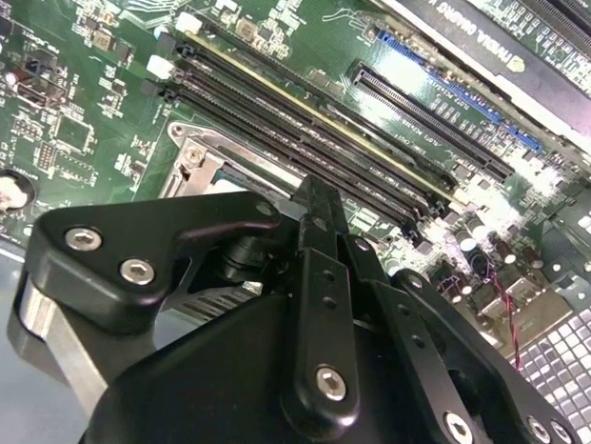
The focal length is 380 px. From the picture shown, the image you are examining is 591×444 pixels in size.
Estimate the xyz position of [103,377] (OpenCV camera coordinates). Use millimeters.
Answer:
(-31, 25, 61)

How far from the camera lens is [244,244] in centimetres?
10.5

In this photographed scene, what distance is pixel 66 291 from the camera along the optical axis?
66mm

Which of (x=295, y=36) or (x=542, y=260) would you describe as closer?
(x=295, y=36)

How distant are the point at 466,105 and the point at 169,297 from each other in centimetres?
15.6

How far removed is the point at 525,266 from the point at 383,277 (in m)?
0.14

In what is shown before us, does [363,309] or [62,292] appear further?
[363,309]

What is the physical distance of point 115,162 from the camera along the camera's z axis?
196 mm

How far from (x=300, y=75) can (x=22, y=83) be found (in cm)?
12.3

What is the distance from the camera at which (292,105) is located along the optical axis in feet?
0.57

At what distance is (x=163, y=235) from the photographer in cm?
8.2

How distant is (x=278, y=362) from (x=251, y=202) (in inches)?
2.05

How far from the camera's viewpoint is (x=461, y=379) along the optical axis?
0.10 meters

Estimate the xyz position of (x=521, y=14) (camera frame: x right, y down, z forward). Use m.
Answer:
(0.093, -0.086, 0.155)

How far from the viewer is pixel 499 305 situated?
0.22m

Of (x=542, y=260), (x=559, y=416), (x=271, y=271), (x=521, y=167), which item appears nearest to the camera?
(x=559, y=416)

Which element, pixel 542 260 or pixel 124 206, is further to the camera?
pixel 542 260

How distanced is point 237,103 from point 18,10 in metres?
0.10

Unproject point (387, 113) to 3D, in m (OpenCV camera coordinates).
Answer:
(0.043, -0.051, 0.177)

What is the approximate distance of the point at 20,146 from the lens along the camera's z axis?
0.633 ft

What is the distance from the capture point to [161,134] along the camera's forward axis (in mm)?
187

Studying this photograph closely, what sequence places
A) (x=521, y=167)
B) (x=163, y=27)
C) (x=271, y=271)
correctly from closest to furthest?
(x=271, y=271) → (x=163, y=27) → (x=521, y=167)

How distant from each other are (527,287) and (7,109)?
0.949ft
